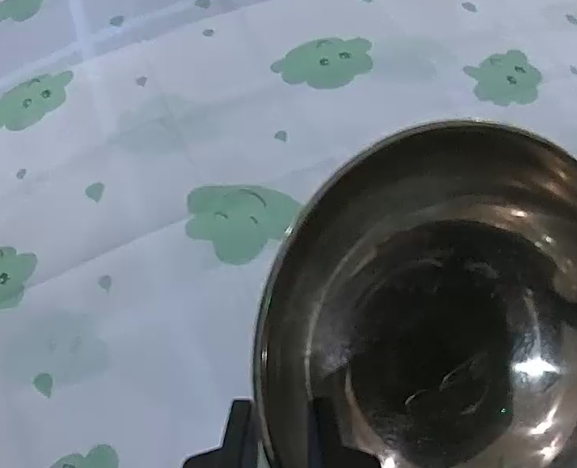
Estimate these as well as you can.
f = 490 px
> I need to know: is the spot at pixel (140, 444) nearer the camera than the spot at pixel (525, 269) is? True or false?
false
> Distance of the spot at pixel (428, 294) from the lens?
approx. 0.152m
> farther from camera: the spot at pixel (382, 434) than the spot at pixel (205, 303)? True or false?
false
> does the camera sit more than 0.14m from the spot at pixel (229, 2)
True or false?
true
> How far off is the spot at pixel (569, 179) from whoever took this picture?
approx. 0.131m
